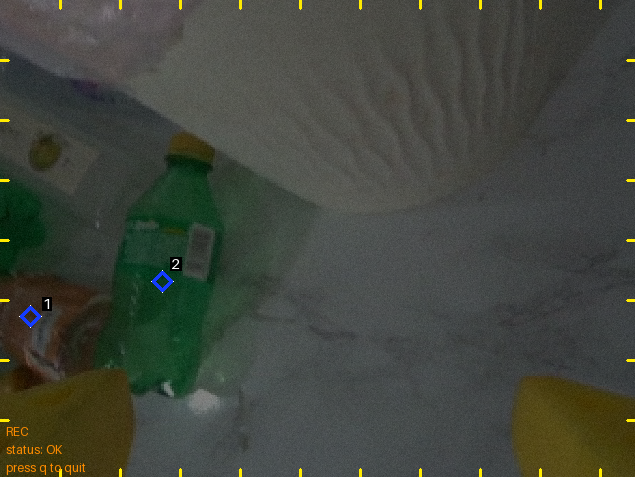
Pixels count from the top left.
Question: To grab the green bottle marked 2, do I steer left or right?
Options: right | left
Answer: left

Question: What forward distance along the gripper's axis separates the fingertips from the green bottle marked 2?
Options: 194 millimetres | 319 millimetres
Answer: 194 millimetres

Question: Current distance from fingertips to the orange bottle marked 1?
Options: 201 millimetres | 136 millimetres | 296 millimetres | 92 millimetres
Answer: 296 millimetres

